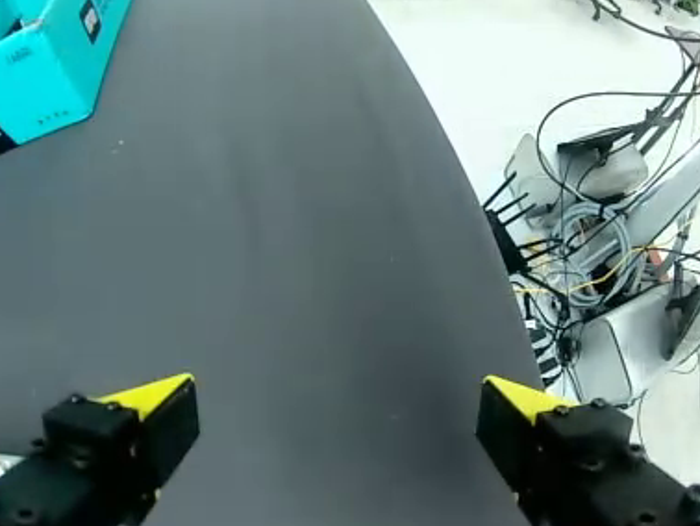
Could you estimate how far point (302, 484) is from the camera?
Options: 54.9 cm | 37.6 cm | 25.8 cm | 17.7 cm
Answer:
25.8 cm
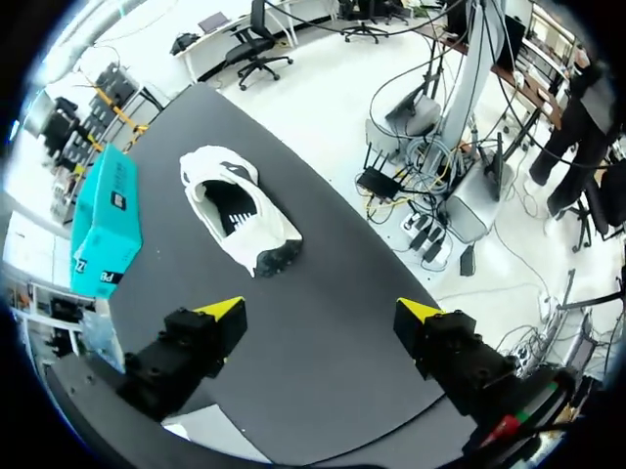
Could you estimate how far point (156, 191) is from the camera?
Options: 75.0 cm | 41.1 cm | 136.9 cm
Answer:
41.1 cm
